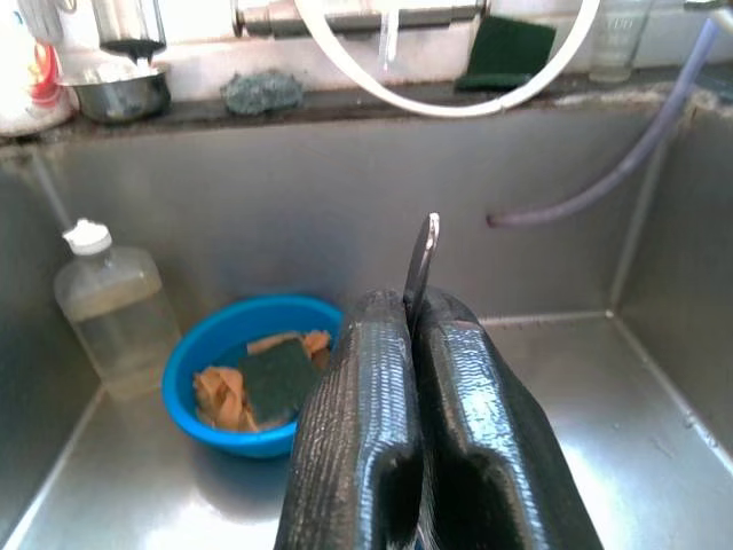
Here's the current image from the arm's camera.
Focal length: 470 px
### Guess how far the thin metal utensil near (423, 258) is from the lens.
Approximately 9.0 cm.

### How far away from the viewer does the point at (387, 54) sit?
Approximately 31.4 cm.

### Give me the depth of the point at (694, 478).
Approximately 34.0 cm.

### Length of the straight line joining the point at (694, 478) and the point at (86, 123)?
Approximately 54.9 cm.

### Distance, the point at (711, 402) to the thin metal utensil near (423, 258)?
Approximately 38.8 cm.

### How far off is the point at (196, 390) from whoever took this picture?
Approximately 39.4 cm.

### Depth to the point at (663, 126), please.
Approximately 36.8 cm.

